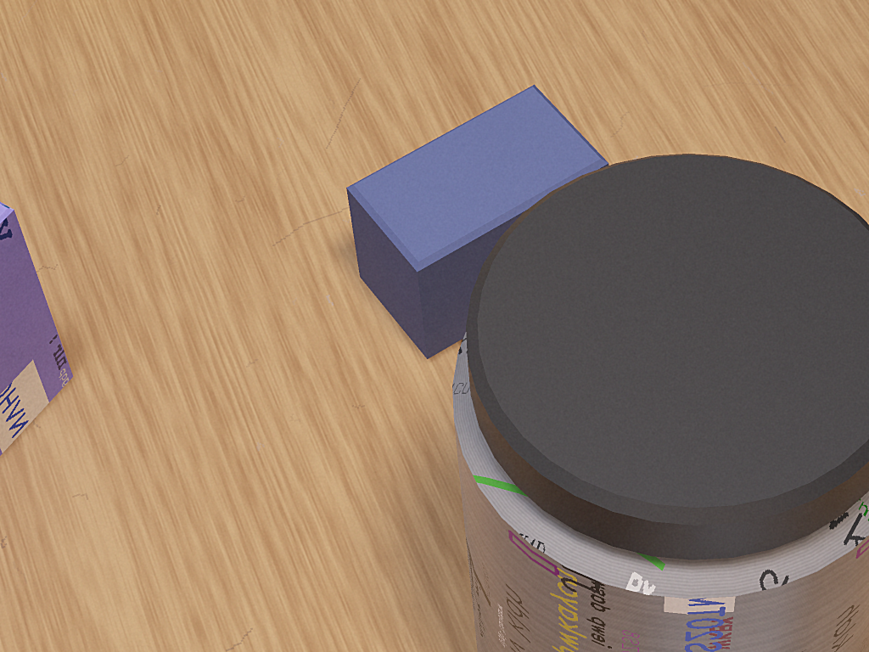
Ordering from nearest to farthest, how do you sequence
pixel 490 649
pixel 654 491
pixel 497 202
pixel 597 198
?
pixel 654 491, pixel 597 198, pixel 490 649, pixel 497 202

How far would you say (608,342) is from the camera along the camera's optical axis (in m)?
0.356

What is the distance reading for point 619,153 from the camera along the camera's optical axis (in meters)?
0.527

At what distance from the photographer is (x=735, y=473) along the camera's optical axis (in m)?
0.341

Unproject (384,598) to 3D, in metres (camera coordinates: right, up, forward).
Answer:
(-0.010, -0.058, 0.461)

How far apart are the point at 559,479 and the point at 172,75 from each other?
24.0cm

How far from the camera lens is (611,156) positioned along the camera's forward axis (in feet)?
1.726

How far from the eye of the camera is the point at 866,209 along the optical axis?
20.16 inches

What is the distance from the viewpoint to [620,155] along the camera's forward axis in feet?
1.726

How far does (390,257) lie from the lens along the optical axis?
47.8cm

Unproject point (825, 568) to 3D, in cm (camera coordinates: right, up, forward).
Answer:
(6.3, -3.9, 35.3)

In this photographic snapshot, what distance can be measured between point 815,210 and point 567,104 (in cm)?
17.4

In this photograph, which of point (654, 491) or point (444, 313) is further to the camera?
point (444, 313)

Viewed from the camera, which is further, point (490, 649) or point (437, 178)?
point (437, 178)

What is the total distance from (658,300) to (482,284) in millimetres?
29

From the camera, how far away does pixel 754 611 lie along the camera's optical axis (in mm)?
356

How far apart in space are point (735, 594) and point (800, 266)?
56 millimetres
